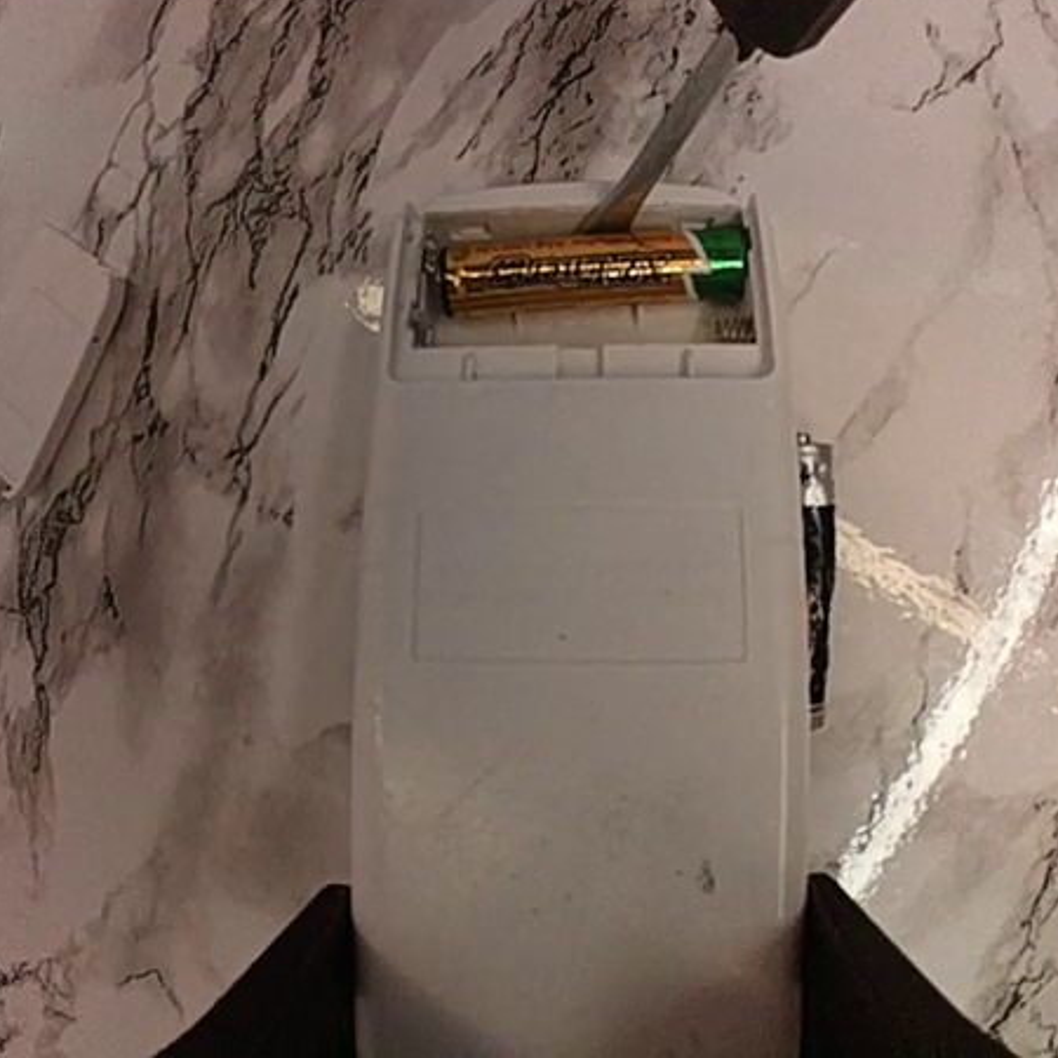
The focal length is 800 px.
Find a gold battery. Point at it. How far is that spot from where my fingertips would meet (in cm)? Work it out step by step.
Where the fingertips would meet: pixel (575, 922), depth: about 9.3 cm
Gold battery: pixel (577, 271), depth: about 10.5 cm
Forward = object depth - fingertip depth = 10.5 - 9.3 = 1.2 cm
Right of the fingertips: about 0.0 cm
Down from the fingertips: about -8.6 cm
Straight-line distance = sqrt(forward^2 + right^2 + down^2) = sqrt(1.2^2 + 0.0^2 + (-8.6)^2) = 8.7 cm
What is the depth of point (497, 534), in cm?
9.0
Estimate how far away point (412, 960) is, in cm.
7.8
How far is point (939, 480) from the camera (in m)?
0.113
